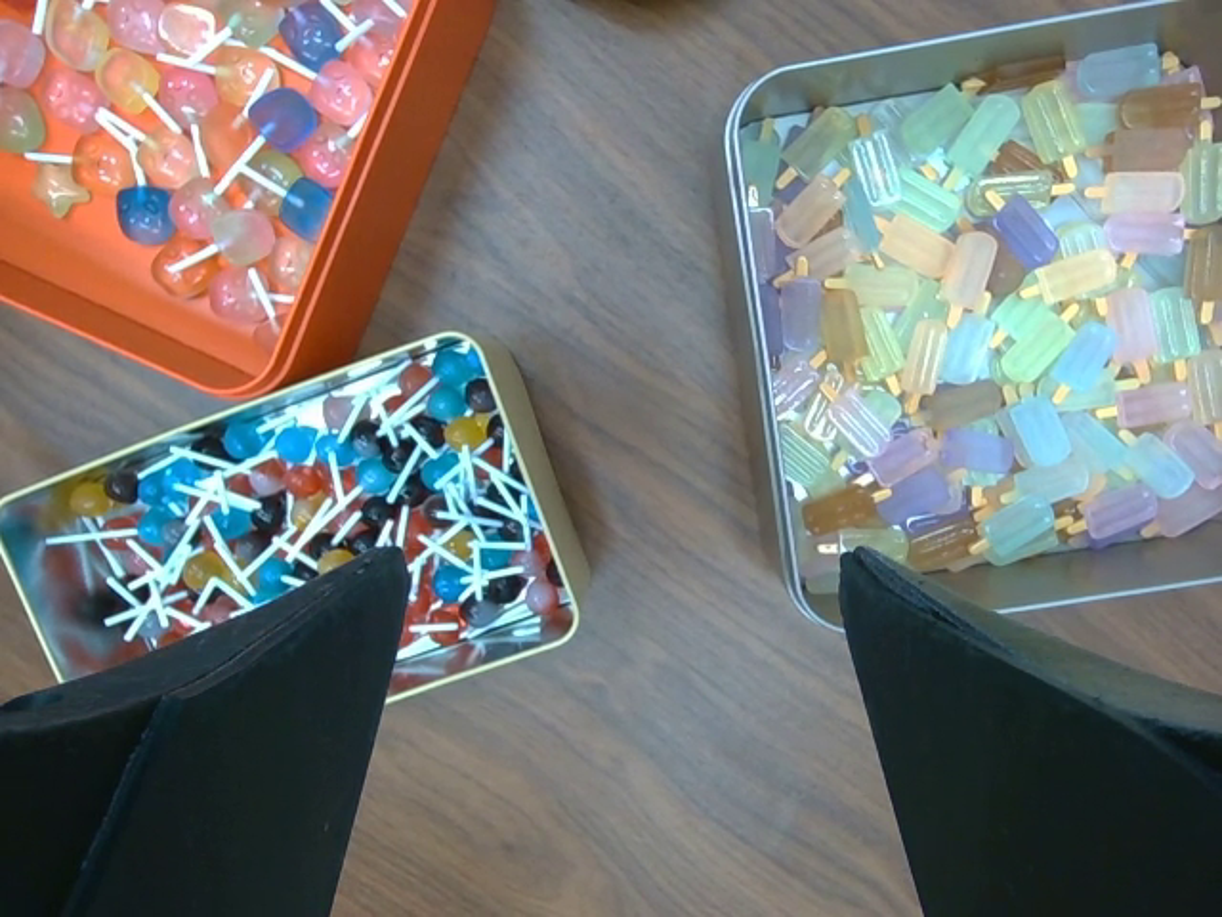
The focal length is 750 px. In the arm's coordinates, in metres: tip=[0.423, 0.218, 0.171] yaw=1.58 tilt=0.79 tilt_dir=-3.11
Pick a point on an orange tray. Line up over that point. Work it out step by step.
Orange tray: pixel (69, 268)
Spot straight below the gripper: (630, 479)
Gap right in the picture ≈ -0.224 m
Gap up in the picture ≈ 0.085 m
Picture right, in the arm's axes = (cos(yaw), sin(yaw)) = (cos(1.58), sin(1.58)) = (-0.009, 1.000)
Picture up, in the arm's axes = (-sin(yaw), cos(yaw)) = (-1.000, -0.009)
Move = gap right × picture right + gap up × picture up = -0.224 × (-0.009, 1.000) + 0.085 × (-1.000, -0.009) = (-0.083, -0.225) m
New position = tip + move = (0.423, 0.218) + (-0.083, -0.225) = (0.340, -0.007) m
Distance to move = √((-0.083)² + (-0.225)²) = 0.240 m
Already lined up (within 0.02 m)? 0.240 ≥ 0.02, so no
